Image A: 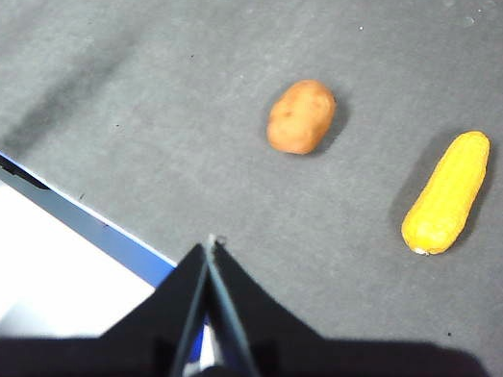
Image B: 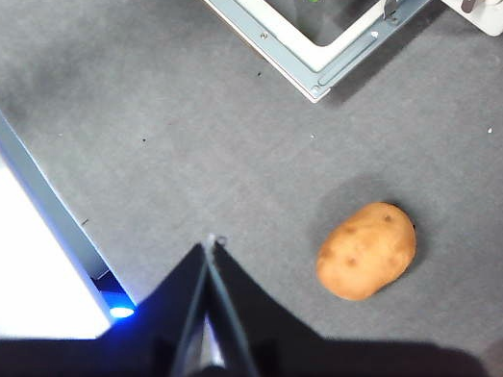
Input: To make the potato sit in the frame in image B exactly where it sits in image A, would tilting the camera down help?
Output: yes
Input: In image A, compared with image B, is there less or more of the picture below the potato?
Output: more
